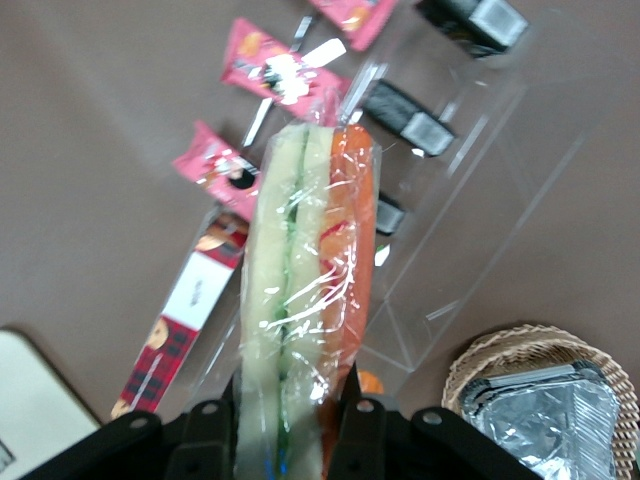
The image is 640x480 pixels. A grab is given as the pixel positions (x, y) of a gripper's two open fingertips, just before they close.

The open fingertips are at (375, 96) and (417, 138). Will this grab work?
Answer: No

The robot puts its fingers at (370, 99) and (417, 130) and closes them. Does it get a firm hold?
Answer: No

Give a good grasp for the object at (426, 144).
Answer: [[381, 147], [420, 92]]

